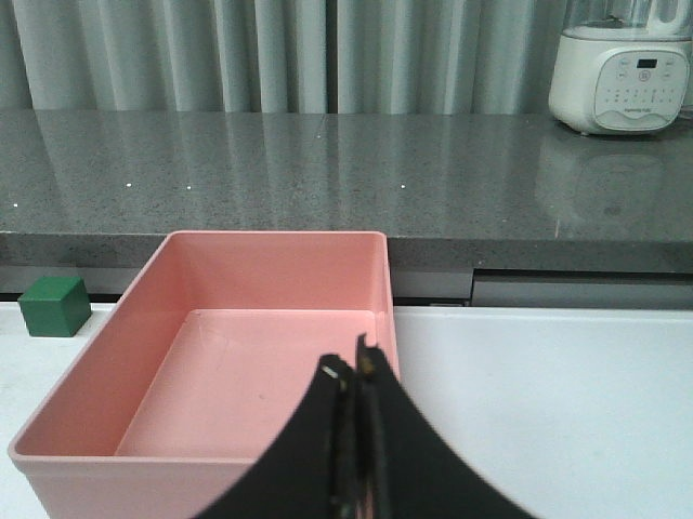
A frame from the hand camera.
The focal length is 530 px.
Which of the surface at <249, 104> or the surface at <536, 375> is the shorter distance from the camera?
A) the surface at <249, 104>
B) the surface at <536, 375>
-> B
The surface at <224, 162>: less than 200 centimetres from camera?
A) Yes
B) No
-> A
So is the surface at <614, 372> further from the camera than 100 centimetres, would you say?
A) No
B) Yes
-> A
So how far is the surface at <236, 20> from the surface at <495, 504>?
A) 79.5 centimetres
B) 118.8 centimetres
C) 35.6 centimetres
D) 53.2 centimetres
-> B
